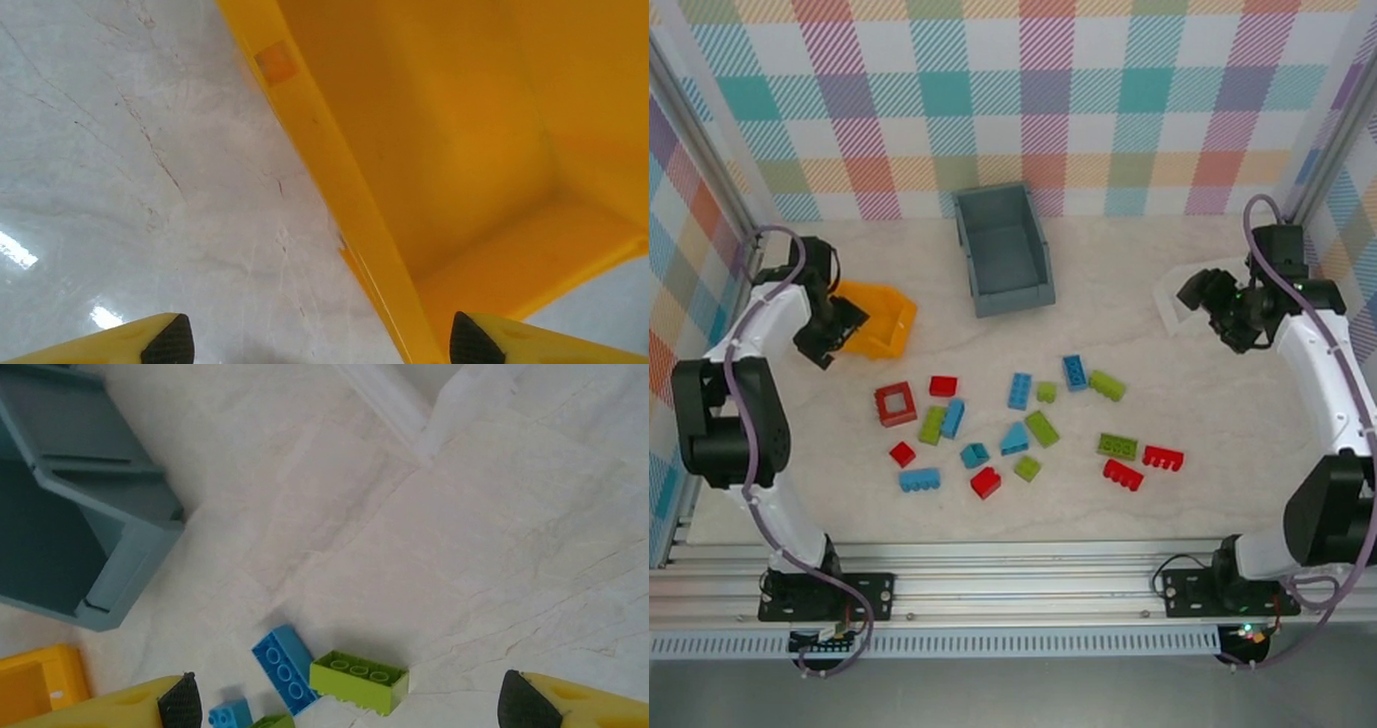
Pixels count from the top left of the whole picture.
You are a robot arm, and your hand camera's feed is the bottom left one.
Left or right of the gripper: the lime brick located at (360,680)? Right.
Tell me whether the blue brick located at (285,667) sits left of the fingers. Yes.
The white tray located at (487,366) is the target. How far do I shift sideways and vertically to align? 0.062 m to the right / 0.057 m up.
